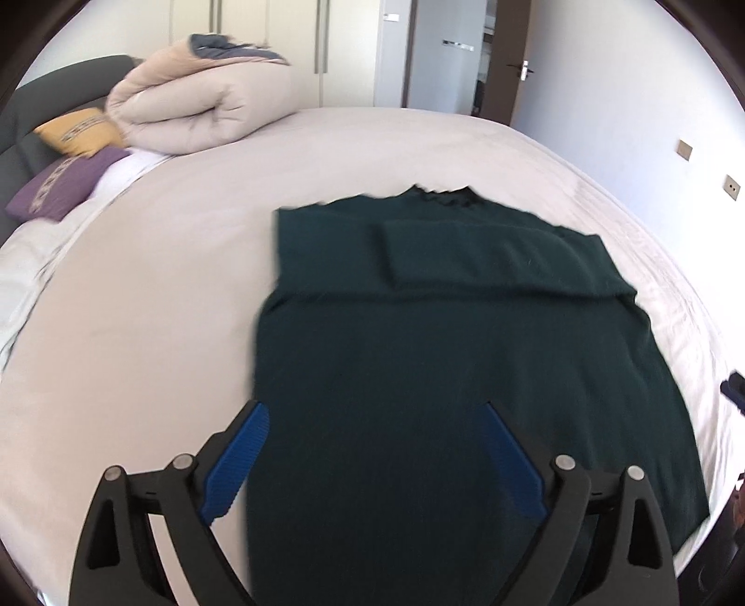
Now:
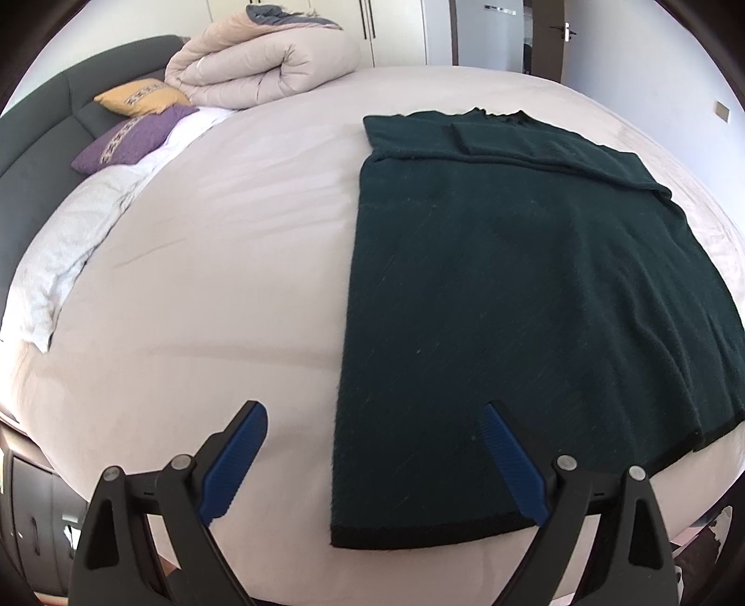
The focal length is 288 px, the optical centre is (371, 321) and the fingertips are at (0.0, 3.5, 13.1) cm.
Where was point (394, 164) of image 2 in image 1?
[296, 315]
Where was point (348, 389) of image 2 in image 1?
out of view
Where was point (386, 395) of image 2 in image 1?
out of view
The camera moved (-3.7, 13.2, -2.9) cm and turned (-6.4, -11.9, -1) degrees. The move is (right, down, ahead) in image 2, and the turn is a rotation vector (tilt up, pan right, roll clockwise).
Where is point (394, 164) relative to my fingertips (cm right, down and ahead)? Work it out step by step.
Same point in image 1: (296, 315)
Lens distortion: too large to triangulate
Depth by eye ≈ 27.1 cm
Right of the camera ≈ 2.4 cm
Down from the camera ≈ -16.7 cm
From the fingertips = (right, down, depth) − fingertips = (2.4, -16.7, 27.1) − (0.0, 3.5, 13.1) = (2.4, -20.2, 14.0) cm
Would the fingertips close on that exact spot? no
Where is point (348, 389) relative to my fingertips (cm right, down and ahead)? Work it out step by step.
Same point in image 1: out of view, so can't triangulate
Depth by eye ≈ 14.7 cm
Right of the camera = (x − centre x) × depth / focal length = (348 − 371) × 14.7 / 288 = -1.2 cm
Down from the camera = (y − centre y) × depth / focal length = (389 − 321) × 14.7 / 288 = 3.5 cm
From the fingertips = (right, down, depth) − fingertips = (-1.2, 3.5, 14.7) − (0.0, 3.5, 13.1) = (-1.2, 0.0, 1.6) cm
Would the fingertips close on that exact spot? no
